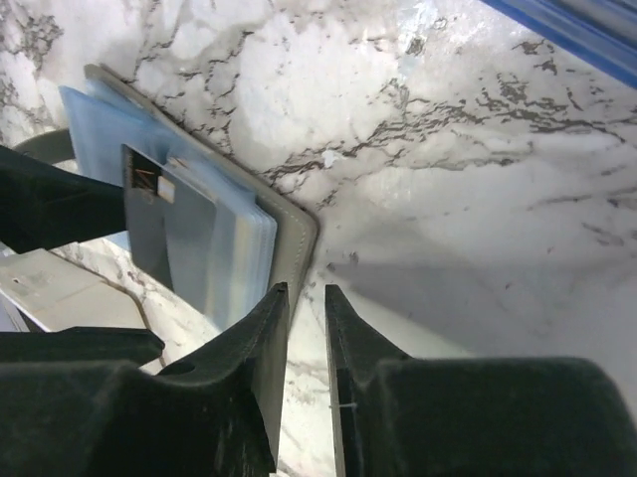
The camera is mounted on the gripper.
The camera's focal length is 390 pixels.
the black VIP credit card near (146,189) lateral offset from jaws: Left 0.075 m
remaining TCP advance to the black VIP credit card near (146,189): 0.054 m
